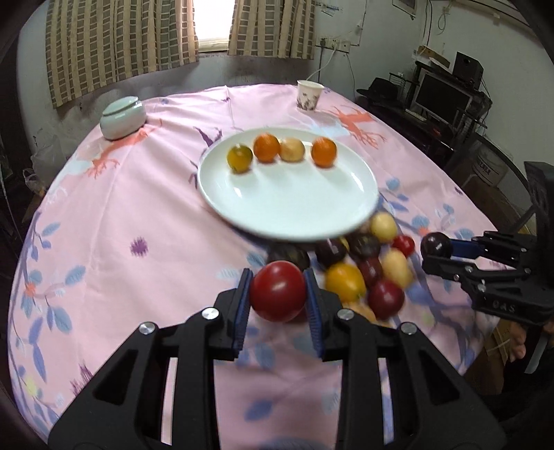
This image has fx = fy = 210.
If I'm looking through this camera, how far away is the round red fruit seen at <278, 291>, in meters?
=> approx. 0.094 meters
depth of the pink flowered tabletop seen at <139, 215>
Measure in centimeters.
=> approx. 24.9 centimeters
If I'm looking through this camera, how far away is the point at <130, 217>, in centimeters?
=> approx. 24.4 centimeters
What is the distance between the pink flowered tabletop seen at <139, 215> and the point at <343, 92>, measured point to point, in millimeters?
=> approx. 1440 millimeters
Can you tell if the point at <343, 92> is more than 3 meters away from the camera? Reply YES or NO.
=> NO
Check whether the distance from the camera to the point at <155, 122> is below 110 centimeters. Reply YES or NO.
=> YES
